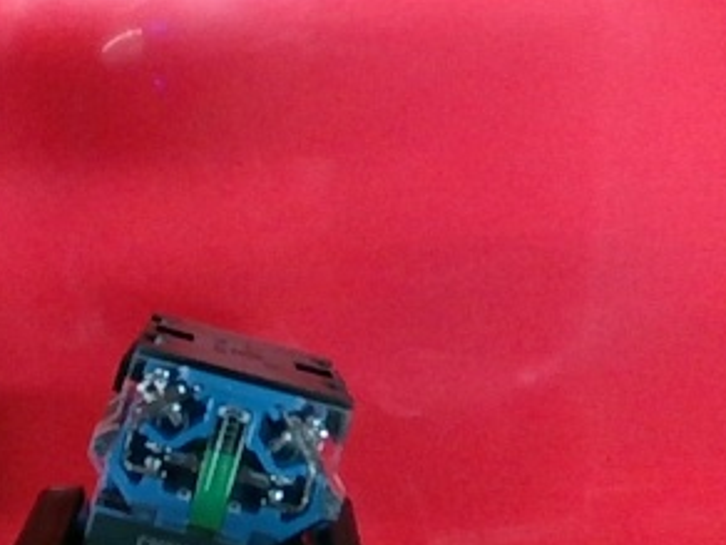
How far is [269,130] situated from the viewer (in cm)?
20.2

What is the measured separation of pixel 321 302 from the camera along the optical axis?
0.708ft

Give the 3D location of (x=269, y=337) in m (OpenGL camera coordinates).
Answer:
(-0.021, -0.014, -0.215)

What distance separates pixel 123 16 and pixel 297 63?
37mm

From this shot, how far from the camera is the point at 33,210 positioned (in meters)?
0.197

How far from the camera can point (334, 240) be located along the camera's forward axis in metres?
0.212

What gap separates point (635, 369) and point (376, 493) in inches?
2.63

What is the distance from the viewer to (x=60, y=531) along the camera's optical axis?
0.477 feet

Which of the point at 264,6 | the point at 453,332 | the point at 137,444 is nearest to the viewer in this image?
the point at 137,444

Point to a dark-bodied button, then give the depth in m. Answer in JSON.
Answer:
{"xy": [217, 479], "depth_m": 0.142}

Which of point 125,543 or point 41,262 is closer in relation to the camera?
point 125,543

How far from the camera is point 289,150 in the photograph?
20.4 cm

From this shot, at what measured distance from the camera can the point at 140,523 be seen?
141mm

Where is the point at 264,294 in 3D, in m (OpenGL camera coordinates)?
(-0.022, -0.005, -0.212)

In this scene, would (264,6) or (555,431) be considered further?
(555,431)

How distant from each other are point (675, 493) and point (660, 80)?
0.329ft

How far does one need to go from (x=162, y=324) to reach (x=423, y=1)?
9.0 cm

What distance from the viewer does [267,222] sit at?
0.682ft
